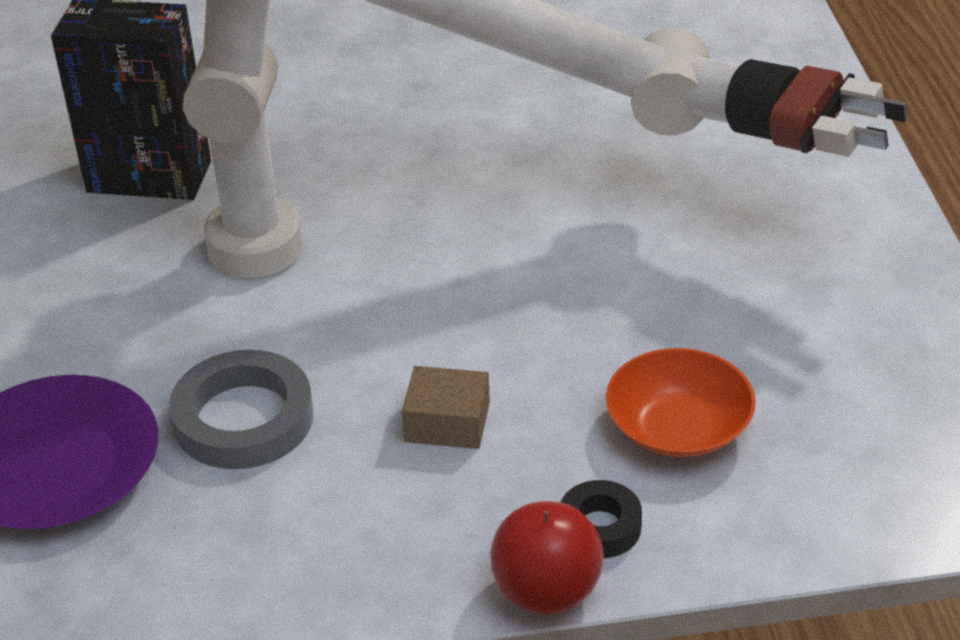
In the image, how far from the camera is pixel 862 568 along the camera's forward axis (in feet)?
4.349

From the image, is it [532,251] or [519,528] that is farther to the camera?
[532,251]

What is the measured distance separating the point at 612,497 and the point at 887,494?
0.214 metres

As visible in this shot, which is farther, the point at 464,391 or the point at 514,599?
the point at 464,391

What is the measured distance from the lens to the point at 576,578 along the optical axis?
1.261 meters

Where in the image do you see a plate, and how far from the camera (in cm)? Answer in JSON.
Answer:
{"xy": [70, 448], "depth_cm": 144.0}

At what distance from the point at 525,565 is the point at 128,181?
2.080 ft

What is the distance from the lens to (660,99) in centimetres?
153.8

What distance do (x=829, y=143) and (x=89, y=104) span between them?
662 millimetres

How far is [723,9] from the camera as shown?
1.905 meters

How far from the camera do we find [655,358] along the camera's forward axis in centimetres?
146.3

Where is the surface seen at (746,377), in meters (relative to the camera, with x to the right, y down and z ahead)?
(0.213, 0.046, 1.436)

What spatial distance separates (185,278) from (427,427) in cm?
31.0

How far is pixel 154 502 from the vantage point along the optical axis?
4.588 feet

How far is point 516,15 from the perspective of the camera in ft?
4.841

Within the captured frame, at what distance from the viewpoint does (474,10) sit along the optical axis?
1461 millimetres

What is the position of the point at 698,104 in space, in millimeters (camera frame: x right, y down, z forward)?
(186, -184, 1529)
